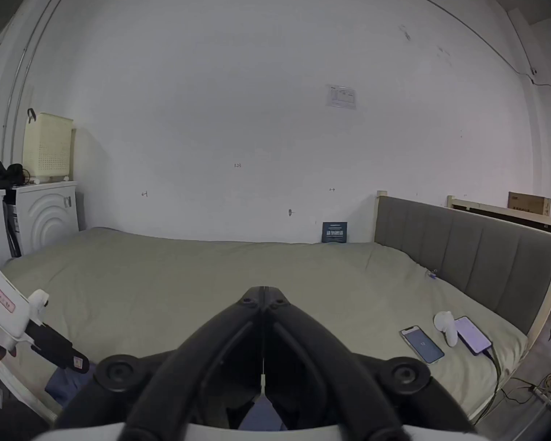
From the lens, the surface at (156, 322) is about 46.2 cm away.
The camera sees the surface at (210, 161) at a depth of 119.3 cm.
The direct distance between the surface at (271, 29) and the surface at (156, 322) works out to 173.3 cm.
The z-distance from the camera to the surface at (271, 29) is 102.3 cm.
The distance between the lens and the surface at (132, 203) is 119.2 cm.
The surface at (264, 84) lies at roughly 111.9 cm from the camera.
